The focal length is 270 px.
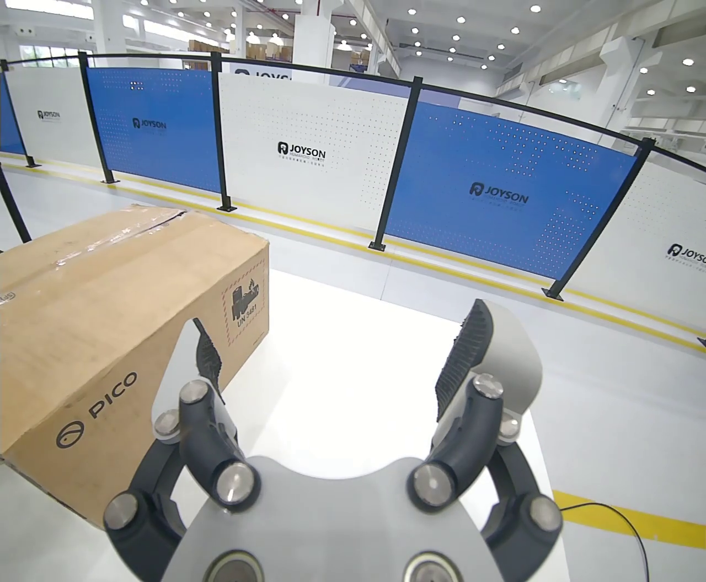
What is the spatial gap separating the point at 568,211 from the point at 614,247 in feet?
1.436

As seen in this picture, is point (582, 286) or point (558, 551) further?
point (582, 286)

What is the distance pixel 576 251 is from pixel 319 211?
2020 millimetres

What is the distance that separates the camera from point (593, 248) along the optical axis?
6.031 feet

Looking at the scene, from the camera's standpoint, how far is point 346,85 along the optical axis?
1799mm

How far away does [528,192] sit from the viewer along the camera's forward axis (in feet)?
5.869

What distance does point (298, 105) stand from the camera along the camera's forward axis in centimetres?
190.5

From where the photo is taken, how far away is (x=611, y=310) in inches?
75.91

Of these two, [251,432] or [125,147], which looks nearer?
[251,432]

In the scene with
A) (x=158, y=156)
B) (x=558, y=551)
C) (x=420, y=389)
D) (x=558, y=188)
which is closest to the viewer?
(x=558, y=551)

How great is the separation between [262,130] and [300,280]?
6.645ft

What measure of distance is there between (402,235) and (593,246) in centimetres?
137.5

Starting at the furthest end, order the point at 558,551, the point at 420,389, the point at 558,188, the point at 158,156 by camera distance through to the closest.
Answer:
the point at 158,156 → the point at 558,188 → the point at 420,389 → the point at 558,551

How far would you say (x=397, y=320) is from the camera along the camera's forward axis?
541 mm

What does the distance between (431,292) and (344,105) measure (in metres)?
1.456

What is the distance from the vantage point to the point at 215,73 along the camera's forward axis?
189.3 cm

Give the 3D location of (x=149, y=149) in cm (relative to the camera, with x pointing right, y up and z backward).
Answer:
(-174.1, 134.0, -231.1)

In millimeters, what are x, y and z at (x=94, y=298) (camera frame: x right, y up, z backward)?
(-212, 0, -223)

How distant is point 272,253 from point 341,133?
1.039 meters

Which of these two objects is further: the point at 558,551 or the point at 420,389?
the point at 420,389

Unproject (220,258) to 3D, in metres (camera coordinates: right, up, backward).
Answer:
(-0.142, 0.044, -0.308)

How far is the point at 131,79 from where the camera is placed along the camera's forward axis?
1994 mm

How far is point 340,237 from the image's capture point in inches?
86.95
